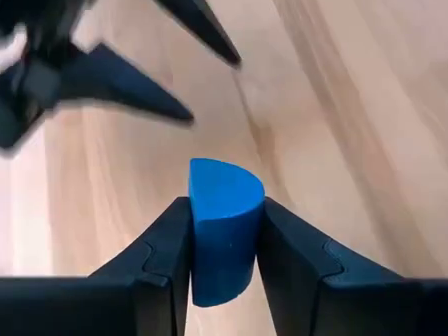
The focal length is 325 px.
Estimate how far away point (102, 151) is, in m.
0.27
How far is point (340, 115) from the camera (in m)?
0.20
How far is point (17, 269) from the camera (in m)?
0.28
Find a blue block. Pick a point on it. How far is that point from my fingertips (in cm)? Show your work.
Where the fingertips would meet: pixel (221, 217), depth ≈ 11.0 cm
Blue block: pixel (221, 223), depth ≈ 8.5 cm
Ahead = object depth - fingertip depth = 8.5 - 11.0 = -2.5 cm
Right of the fingertips ≈ -0.2 cm
Down from the fingertips ≈ -0.3 cm
Straight-line distance = √(ahead² + right² + down²) = √((-2.5)² + (-0.2)² + (-0.3)²) = 2.5 cm
